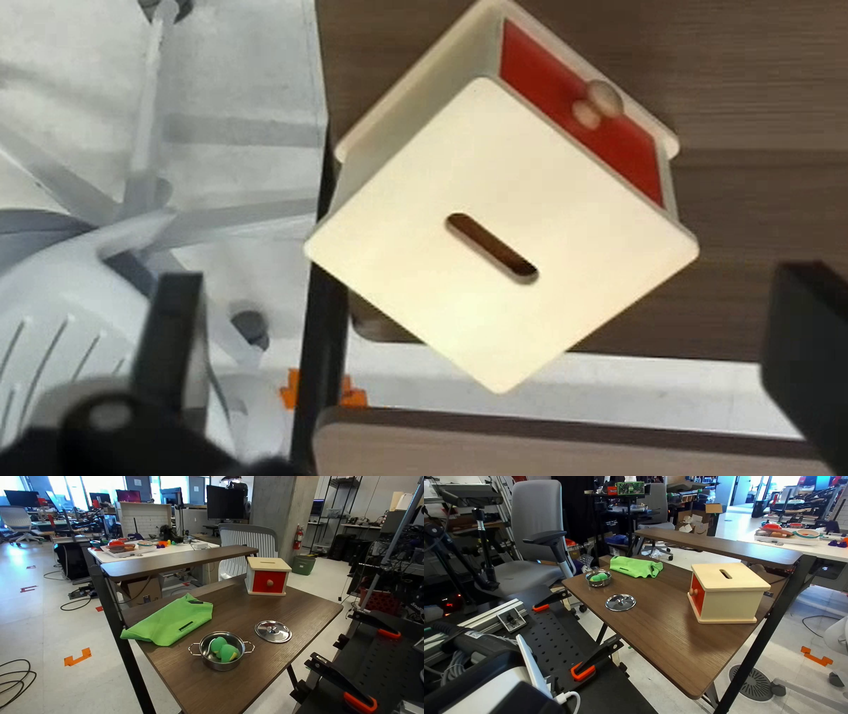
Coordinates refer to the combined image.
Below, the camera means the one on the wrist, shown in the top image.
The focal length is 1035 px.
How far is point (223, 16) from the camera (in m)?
1.525
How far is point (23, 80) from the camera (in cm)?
167.7
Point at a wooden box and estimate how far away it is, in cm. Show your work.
Position in the image: (501, 229)
Endpoints: (406, 333), (615, 85)
Apparent span = √((615 − 406)² + (333 − 85)²) = 324 px
Physical span ≈ 18.6 cm
Distance from the camera = focal length × physical span ÷ apparent span = 1035 × 18.6 ÷ 324 = 59.4 cm
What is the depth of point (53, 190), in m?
1.587
